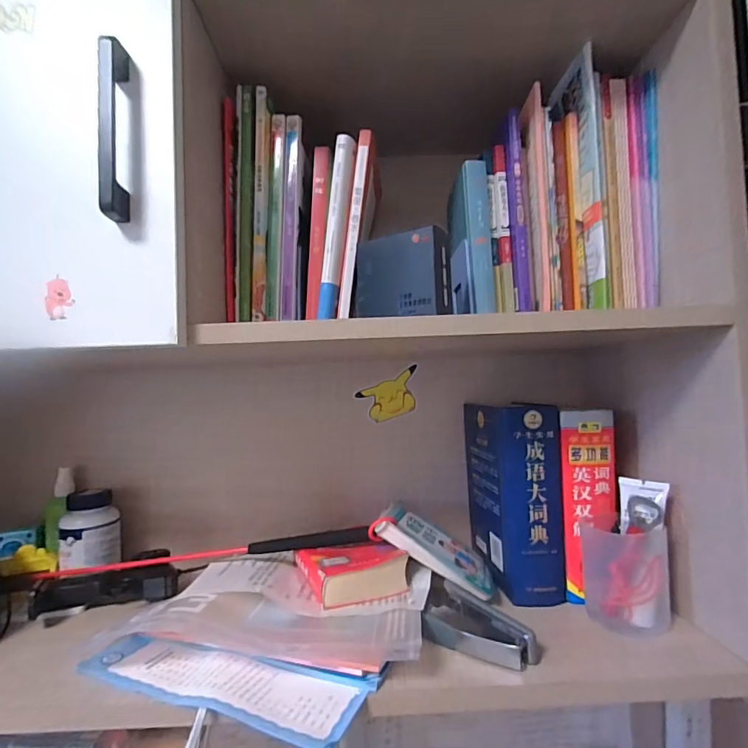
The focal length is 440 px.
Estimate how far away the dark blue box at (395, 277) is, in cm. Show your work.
Endpoints: (355, 274), (449, 274)
Physical span ≈ 9.5 cm
Span in the image = 449 − 355 = 94 px
Depth = focal length × physical span ÷ span in the image = 440 × 9.5 ÷ 94 = 44.5 cm
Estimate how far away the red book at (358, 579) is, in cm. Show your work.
Endpoints: (296, 566), (408, 556)
Physical span ≈ 12.5 cm
Span in the image = √((408 − 296)² + (566 − 556)²) = 112 px
Depth = focal length × physical span ÷ span in the image = 440 × 12.5 ÷ 112 = 49.1 cm
